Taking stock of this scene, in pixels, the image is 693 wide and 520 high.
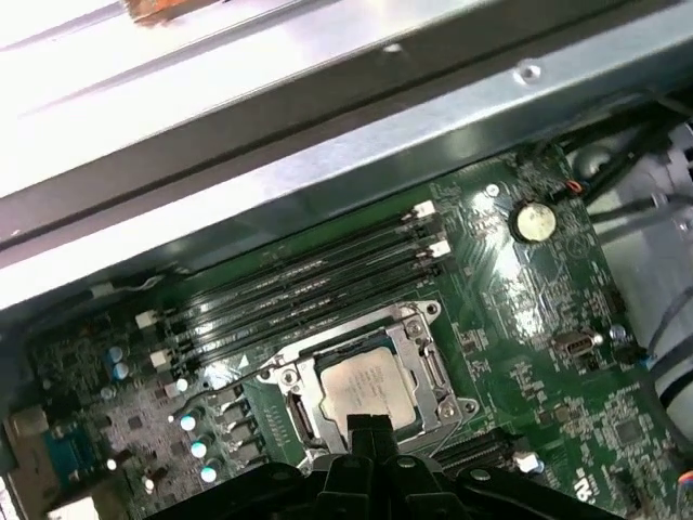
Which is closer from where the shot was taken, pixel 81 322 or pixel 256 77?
pixel 81 322

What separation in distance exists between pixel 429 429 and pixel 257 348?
99 mm

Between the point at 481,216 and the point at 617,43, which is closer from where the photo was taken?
the point at 617,43

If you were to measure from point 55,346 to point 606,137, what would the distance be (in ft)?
1.065

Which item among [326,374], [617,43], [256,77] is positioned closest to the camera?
[617,43]

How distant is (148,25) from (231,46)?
49mm

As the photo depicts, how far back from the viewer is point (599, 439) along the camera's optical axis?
227mm

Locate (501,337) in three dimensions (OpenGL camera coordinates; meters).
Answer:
(0.083, -0.039, -0.227)

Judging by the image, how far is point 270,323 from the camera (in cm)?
22.6

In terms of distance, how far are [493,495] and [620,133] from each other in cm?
22.7

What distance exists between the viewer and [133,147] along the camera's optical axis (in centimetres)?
7.6

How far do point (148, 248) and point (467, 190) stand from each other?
18.3 centimetres

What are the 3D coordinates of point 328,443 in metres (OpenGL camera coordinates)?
(-0.008, -0.092, -0.220)

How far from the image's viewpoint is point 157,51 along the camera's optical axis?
0.816 ft

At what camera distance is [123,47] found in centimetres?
24.8

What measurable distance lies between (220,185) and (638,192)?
0.253 m

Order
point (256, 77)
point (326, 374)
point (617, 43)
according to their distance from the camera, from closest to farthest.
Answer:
point (617, 43), point (326, 374), point (256, 77)

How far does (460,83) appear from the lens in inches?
2.99

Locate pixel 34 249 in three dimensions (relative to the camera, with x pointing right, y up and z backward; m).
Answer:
(-0.056, 0.003, -0.077)

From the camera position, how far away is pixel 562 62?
7.6 cm

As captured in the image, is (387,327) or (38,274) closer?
(38,274)

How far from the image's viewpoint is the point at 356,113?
0.076 metres

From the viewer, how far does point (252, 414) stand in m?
0.227
